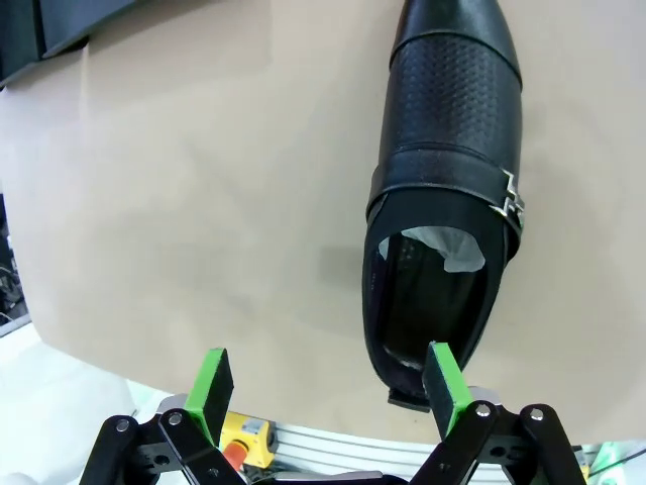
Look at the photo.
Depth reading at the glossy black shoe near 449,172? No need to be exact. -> 6 inches.
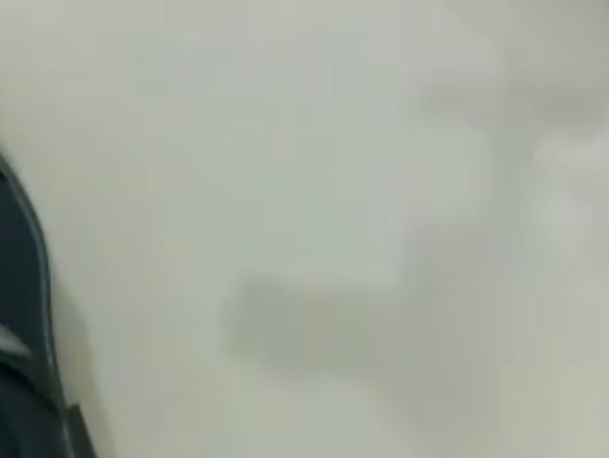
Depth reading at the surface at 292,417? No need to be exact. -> 14 inches.
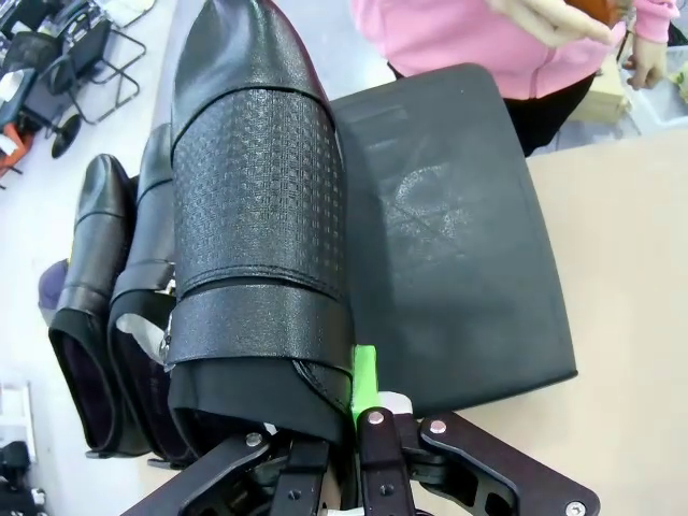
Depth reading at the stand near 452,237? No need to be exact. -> 11 inches.
